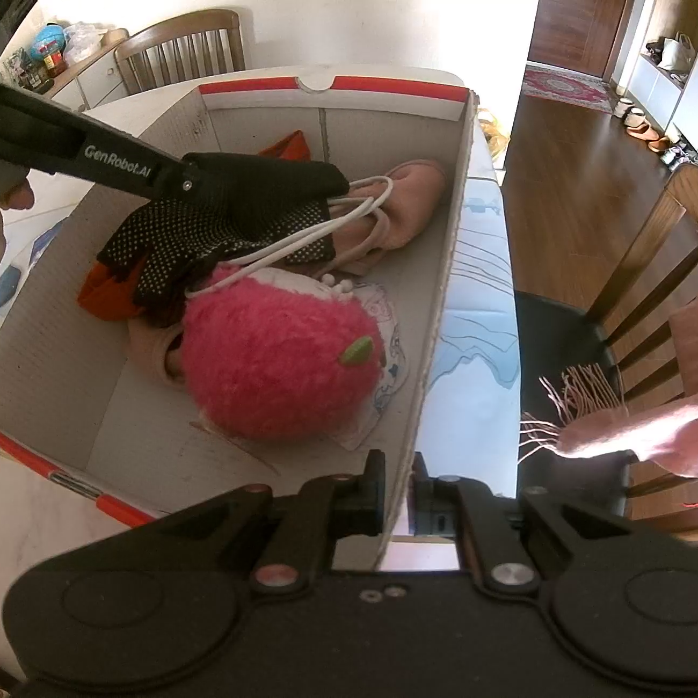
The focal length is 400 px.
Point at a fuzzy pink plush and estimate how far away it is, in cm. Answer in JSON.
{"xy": [281, 365], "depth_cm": 14.4}
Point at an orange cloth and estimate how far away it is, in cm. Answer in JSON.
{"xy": [101, 298], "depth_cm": 18.2}
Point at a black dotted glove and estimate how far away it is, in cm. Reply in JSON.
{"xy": [228, 226], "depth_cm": 20.2}
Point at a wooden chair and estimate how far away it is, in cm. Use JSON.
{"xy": [639, 254], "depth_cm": 51.1}
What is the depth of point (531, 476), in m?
0.533
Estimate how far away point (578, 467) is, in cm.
53.0
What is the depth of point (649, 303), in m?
0.519
